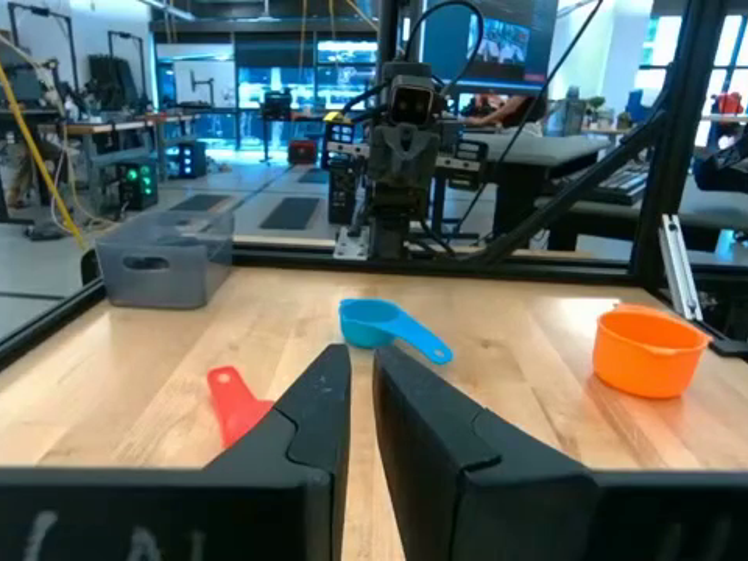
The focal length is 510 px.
### To back off from the light blue cup seen at column 377, row 321, should the gripper head left or right in the camera's view?
a) right b) left
b) left

### Approaching the light blue cup seen at column 377, row 321 to sweep it apart from the orange cup seen at column 655, row 351: come at it from the left or right, in camera terms?
a) right b) left
a) right

